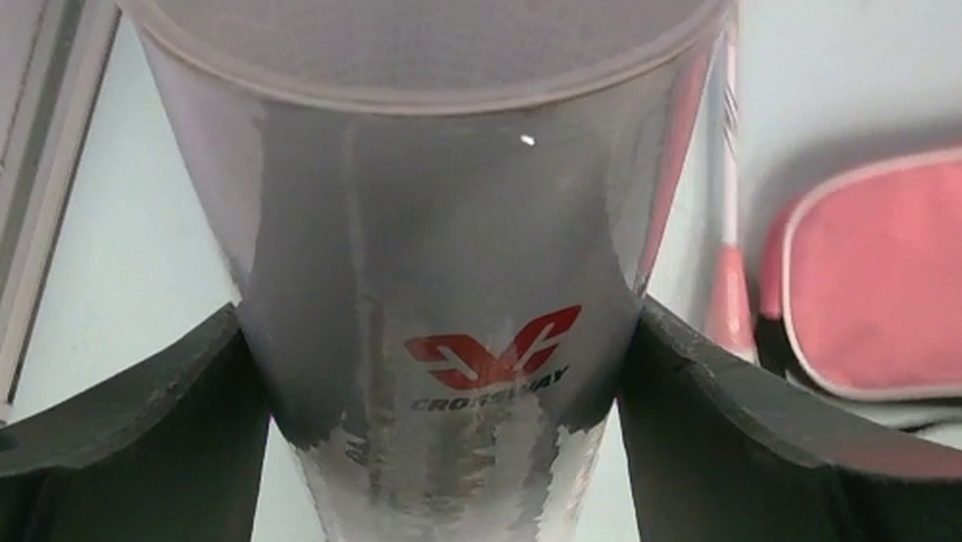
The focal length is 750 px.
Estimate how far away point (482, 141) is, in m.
0.074
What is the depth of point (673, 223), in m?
0.336
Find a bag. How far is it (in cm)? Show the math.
Location: (916, 273)
Edge pixels: (913, 156), (913, 398)
Size in the image = 398 - 156 = 242 px
Real size ≈ 10.7 cm
Depth = focal length * real size / size in the image = 750 * 10.7 / 242 = 33.2 cm
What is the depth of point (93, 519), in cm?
6.8
